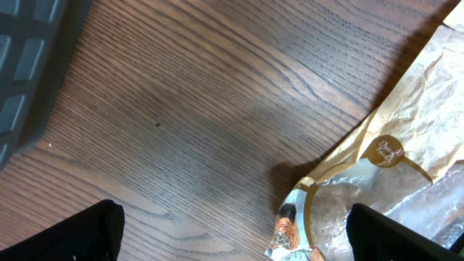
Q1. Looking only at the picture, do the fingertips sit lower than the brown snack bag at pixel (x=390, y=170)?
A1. yes

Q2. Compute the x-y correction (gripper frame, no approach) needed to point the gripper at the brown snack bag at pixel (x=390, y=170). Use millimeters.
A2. 109 to the right, 23 down

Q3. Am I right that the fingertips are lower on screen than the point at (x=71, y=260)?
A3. no

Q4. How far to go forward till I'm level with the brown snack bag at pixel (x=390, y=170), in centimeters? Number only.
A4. 6.1

